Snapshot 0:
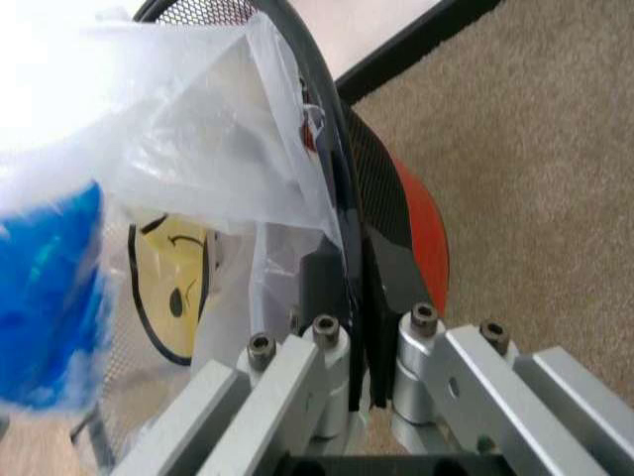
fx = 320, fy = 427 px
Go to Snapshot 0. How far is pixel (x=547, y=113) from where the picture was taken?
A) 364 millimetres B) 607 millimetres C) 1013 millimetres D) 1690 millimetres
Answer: A) 364 millimetres
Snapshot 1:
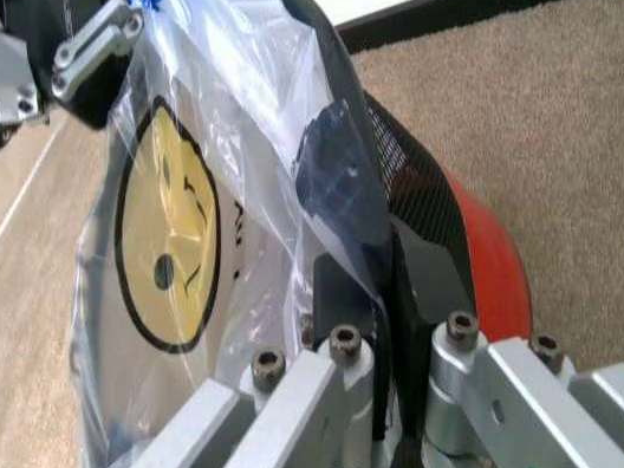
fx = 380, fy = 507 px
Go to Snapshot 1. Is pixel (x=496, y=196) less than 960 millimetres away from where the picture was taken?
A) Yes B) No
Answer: A) Yes
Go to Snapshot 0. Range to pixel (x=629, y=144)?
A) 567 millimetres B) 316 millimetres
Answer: B) 316 millimetres
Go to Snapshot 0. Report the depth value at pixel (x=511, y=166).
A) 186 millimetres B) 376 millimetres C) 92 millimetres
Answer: B) 376 millimetres
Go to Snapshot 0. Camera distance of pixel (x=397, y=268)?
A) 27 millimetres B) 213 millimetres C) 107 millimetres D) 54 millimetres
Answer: C) 107 millimetres
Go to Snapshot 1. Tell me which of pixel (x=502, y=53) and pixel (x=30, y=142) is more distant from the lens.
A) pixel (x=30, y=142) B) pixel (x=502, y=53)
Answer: A) pixel (x=30, y=142)
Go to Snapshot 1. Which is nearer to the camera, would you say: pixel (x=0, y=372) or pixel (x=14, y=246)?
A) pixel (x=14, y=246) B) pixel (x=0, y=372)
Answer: B) pixel (x=0, y=372)
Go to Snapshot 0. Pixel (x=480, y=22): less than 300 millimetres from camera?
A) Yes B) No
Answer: B) No
